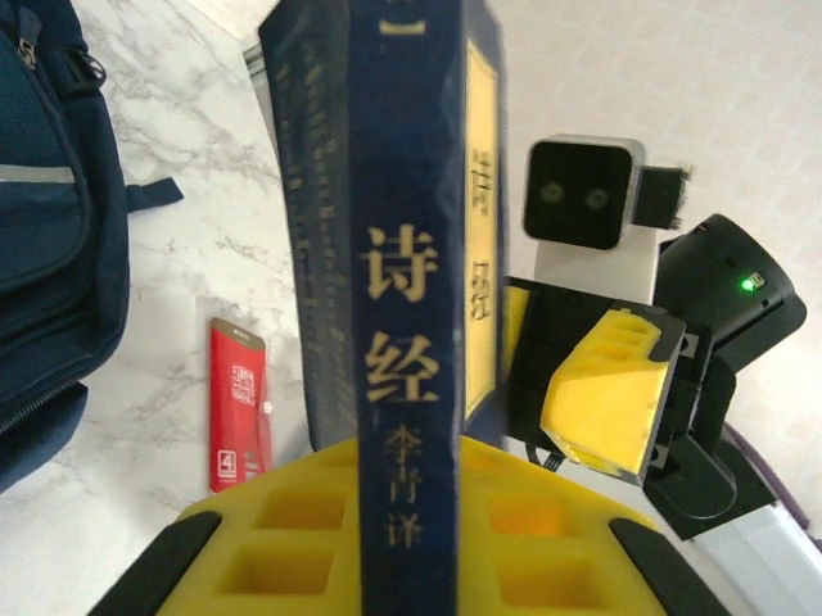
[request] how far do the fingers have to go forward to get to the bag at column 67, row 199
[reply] The approach depth from the fingertips to the bag is about 194 mm.
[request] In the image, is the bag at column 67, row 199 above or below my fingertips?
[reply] In the image, the bag at column 67, row 199 is above the fingertips.
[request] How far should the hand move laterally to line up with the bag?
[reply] The sideways correction needed to align the end effector with the bag is 191 mm to the left.
